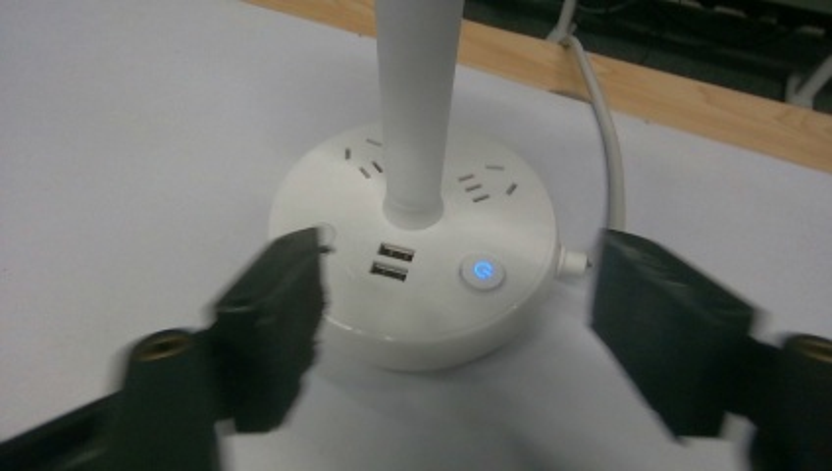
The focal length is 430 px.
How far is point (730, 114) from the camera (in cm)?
30.1
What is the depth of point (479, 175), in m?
0.18
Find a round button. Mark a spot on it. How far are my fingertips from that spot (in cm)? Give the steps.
Where the fingertips would meet: at (449, 260), depth: about 11.2 cm
Round button: at (481, 269), depth: about 15.5 cm
Forward = object depth - fingertip depth = 15.5 - 11.2 = 4.3 cm
Right of the fingertips: about 1.5 cm
Down from the fingertips: about 0.6 cm
Straight-line distance = sqrt(forward^2 + right^2 + down^2) = sqrt(4.3^2 + 1.5^2 + 0.6^2) = 4.6 cm
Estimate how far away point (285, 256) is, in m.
0.08
